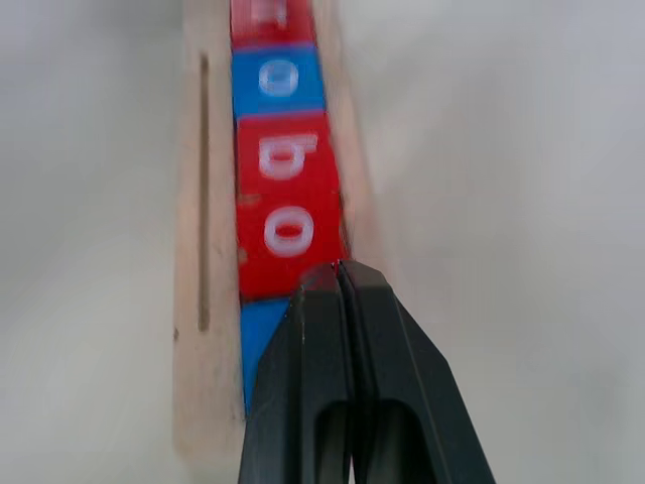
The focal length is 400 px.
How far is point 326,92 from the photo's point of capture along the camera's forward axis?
5.25 inches

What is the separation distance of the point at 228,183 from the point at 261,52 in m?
0.052

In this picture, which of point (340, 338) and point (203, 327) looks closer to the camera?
point (340, 338)

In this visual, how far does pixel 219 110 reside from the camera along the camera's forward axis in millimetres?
129

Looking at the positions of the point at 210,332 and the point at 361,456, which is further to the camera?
the point at 210,332

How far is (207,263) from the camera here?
10.5cm

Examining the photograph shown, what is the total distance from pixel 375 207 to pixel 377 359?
7.7cm

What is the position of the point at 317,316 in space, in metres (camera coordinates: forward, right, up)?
(0.068, 0.000, -0.013)

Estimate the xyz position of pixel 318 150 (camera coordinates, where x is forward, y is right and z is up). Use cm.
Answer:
(12.1, 0.1, 2.8)

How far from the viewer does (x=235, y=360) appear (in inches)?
3.73

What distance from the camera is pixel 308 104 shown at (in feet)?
0.421

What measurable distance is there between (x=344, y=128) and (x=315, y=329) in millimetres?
83

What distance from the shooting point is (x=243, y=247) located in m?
0.105

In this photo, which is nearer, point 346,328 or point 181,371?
point 346,328

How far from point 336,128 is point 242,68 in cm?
3.9

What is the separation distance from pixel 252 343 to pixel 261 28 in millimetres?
111

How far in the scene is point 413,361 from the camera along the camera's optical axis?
0.204 feet

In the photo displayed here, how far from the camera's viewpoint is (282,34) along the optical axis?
0.140 meters

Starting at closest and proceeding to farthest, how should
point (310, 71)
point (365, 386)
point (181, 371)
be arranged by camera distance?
point (365, 386) < point (181, 371) < point (310, 71)

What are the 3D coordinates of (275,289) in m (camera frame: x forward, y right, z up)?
(0.100, -0.010, -0.012)

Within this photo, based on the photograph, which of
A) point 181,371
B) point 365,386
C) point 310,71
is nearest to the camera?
point 365,386

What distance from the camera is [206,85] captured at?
133mm

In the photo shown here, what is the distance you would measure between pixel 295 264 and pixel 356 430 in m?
0.050
